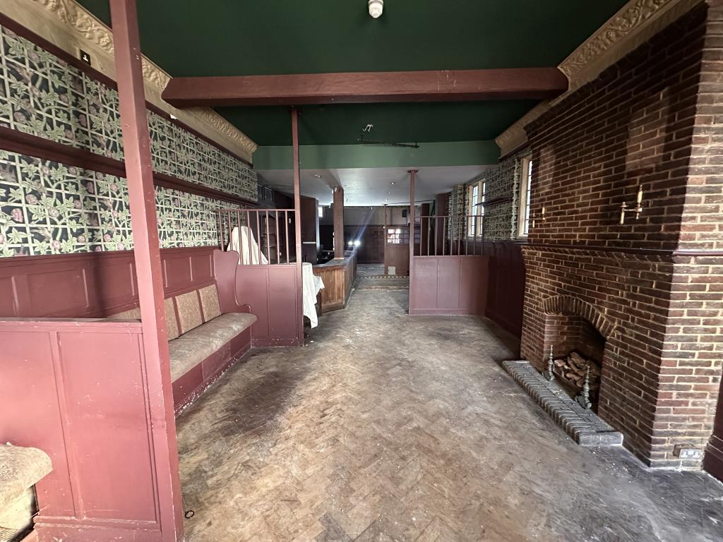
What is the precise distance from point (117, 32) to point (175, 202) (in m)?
2.26

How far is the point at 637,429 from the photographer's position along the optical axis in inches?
75.0

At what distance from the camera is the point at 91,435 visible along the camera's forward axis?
135 centimetres

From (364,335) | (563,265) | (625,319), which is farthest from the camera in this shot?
(364,335)

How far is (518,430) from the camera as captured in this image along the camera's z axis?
2160 mm

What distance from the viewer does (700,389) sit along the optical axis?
1791 millimetres

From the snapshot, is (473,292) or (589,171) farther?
(473,292)

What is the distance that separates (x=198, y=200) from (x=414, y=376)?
11.0ft

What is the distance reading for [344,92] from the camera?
9.30 ft

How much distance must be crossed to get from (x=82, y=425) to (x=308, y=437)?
4.28 feet

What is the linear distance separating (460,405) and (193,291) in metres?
3.08

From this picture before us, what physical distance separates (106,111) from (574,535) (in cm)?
416

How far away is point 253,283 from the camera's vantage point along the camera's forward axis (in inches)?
148

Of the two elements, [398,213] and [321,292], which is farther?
[398,213]

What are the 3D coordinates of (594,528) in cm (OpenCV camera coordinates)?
(120, 133, 143)

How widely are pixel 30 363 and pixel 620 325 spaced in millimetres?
3581

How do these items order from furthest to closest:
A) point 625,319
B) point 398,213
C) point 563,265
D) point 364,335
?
point 398,213 → point 364,335 → point 563,265 → point 625,319

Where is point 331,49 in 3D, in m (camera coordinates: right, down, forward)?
(-0.27, -2.00, 2.50)

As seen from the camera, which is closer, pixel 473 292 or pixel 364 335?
pixel 364 335

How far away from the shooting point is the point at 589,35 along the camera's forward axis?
2.31m

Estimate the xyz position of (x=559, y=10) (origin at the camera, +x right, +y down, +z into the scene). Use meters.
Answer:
(1.48, -1.95, 2.06)

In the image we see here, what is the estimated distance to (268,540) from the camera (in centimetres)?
137

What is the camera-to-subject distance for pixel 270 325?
12.6ft
